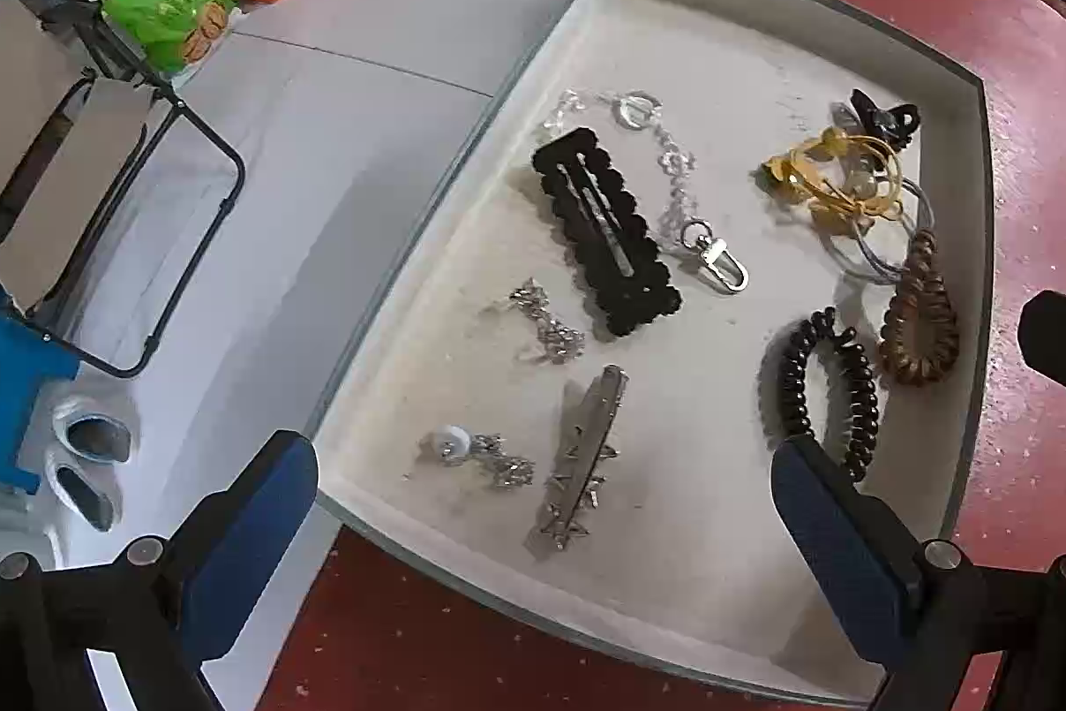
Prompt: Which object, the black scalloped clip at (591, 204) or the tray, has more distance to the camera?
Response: the black scalloped clip

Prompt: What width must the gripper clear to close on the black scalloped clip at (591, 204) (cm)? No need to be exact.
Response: roughly 3 cm

